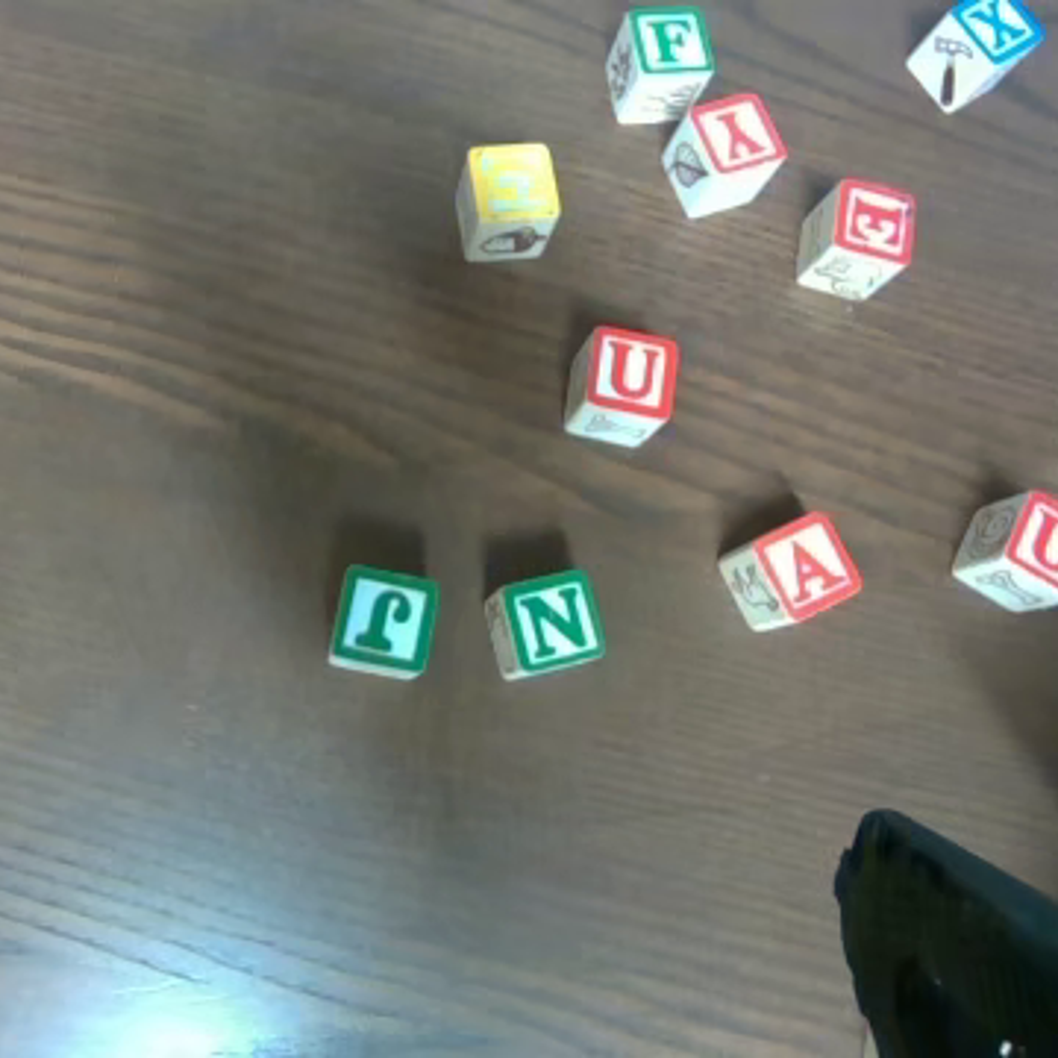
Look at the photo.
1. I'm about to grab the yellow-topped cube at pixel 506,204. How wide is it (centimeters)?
3.6 centimeters
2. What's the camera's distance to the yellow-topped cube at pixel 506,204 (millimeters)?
342 millimeters
